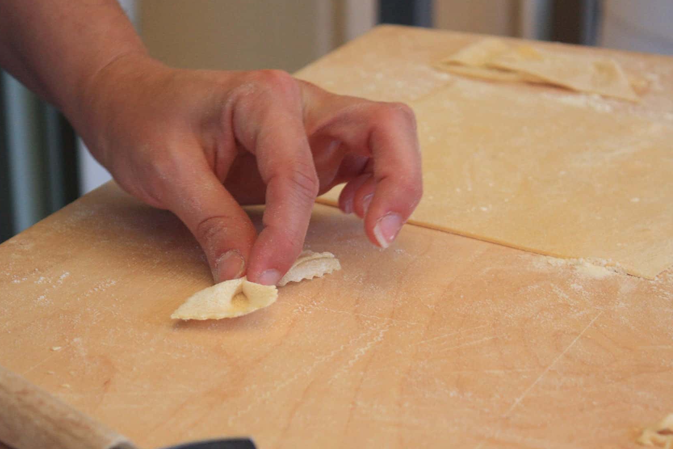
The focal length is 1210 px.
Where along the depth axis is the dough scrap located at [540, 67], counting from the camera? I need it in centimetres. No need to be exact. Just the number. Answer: 66
